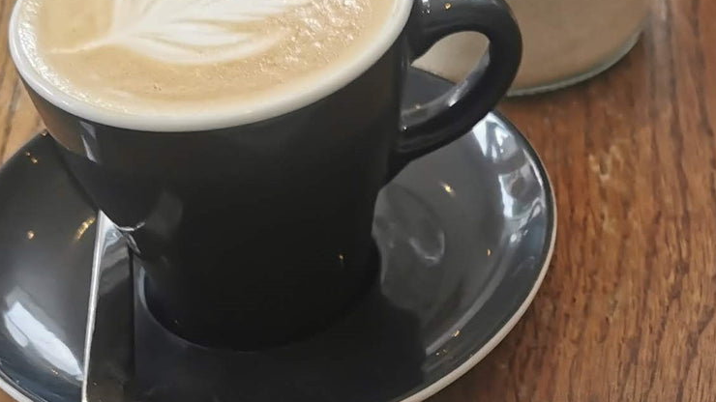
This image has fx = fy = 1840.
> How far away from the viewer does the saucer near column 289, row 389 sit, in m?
About 0.45 m
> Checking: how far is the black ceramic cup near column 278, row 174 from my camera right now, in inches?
About 17 in
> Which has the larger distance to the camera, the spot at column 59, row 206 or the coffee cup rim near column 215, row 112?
The spot at column 59, row 206
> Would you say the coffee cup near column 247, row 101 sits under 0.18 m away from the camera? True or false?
False
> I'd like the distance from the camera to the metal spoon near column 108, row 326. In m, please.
About 0.47 m
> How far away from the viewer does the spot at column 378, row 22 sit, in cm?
About 44 cm
